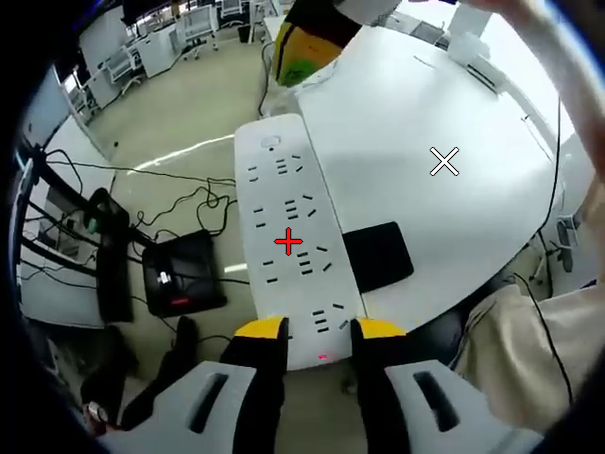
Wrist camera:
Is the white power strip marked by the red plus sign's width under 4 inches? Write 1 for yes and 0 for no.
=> 1
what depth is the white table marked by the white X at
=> 8.4 inches.
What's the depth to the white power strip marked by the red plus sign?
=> 5.6 inches.
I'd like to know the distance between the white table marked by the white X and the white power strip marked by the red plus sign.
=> 8.9 inches.
